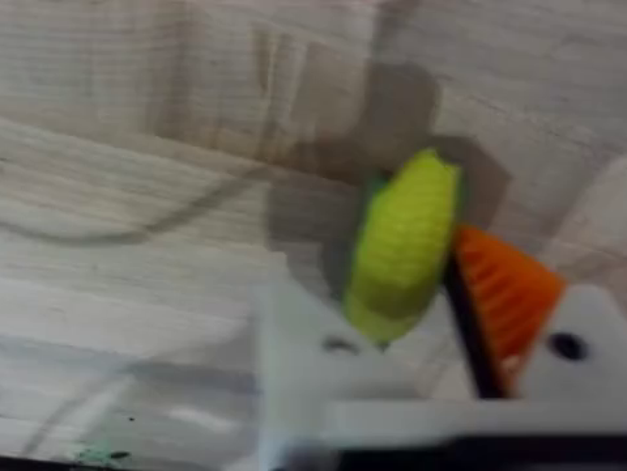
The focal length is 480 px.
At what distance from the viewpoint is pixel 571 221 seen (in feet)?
0.641

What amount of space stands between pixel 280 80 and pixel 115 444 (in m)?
0.235

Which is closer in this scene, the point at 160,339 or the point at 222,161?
the point at 222,161

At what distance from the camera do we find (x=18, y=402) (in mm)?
247

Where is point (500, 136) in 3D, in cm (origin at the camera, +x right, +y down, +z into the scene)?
(6.6, -3.5, 17.3)

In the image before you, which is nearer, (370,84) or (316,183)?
(370,84)

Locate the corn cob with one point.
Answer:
[401, 245]

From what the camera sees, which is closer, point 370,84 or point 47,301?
point 370,84

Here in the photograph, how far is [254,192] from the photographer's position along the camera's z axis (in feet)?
0.592

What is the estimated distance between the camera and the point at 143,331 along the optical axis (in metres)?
0.221

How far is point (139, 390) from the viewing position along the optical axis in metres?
0.246

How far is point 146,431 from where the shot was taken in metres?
0.267

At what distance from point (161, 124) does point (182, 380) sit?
0.456 ft

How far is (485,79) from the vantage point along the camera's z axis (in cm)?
16.0

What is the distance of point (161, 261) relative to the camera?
0.646 ft

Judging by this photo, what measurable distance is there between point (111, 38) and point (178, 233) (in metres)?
0.075

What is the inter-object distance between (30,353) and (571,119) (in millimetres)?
254

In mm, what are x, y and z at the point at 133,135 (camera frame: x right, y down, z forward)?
(-63, -35, 165)
